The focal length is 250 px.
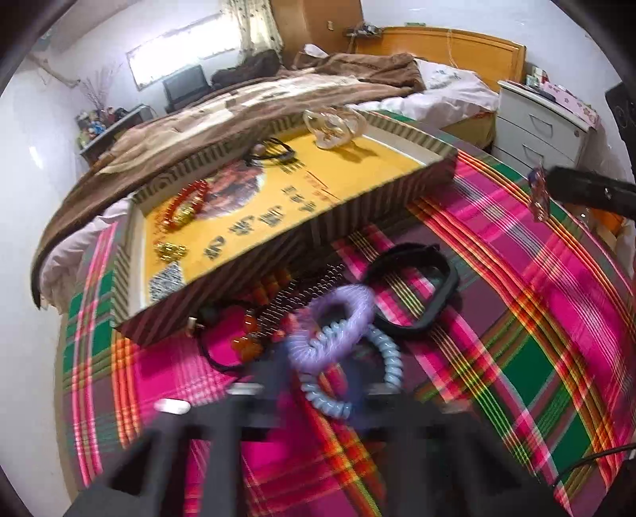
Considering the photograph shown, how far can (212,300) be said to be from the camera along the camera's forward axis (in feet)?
0.50

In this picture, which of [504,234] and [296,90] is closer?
[504,234]

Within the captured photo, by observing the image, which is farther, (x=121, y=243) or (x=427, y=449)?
(x=121, y=243)

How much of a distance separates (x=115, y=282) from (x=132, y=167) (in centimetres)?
68.4

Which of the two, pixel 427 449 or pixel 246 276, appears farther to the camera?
pixel 246 276

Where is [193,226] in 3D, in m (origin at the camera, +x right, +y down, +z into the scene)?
(-0.121, -0.052, 0.218)

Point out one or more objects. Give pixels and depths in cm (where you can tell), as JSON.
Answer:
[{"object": "black band", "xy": [421, 286]}, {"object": "purple coil bracelet", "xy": [338, 322]}, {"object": "red bead bracelet", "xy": [187, 203]}, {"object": "black tie", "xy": [274, 153]}, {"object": "pale blue coil bracelet", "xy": [382, 366]}, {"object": "yellow tray", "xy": [374, 207], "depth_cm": 17.3}]

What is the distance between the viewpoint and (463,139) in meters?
0.68

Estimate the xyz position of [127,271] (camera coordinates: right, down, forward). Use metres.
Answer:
(-0.171, -0.007, 0.175)

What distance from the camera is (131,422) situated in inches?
4.41

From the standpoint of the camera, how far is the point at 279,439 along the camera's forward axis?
10.5cm

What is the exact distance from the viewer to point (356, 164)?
9.46 inches

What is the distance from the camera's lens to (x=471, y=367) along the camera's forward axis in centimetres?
10.9

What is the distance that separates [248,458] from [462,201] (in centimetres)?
25.5

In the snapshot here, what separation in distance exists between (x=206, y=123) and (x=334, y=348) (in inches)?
36.31

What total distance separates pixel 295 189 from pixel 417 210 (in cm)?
11.3

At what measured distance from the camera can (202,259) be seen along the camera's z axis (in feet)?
0.61

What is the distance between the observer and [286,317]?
5.70 inches
